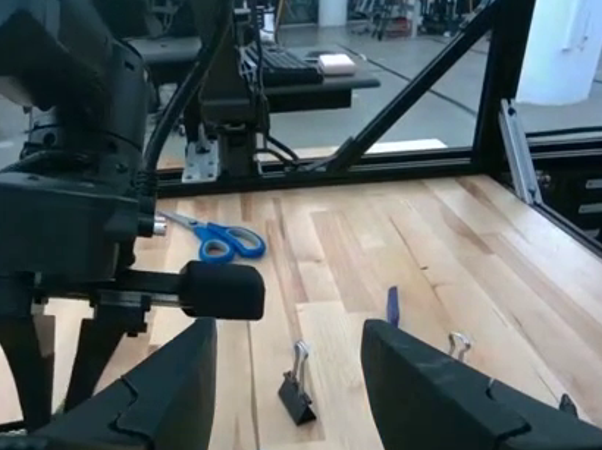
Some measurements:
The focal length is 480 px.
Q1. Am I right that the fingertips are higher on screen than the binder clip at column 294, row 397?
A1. Yes.

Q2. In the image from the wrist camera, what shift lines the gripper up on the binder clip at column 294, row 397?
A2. 0.022m to the right, 0.155m down.

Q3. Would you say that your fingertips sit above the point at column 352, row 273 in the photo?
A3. No.

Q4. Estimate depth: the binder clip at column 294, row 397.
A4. 0.339m.

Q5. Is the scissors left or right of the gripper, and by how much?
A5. 0.032m to the left.

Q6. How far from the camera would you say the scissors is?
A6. 0.545m.

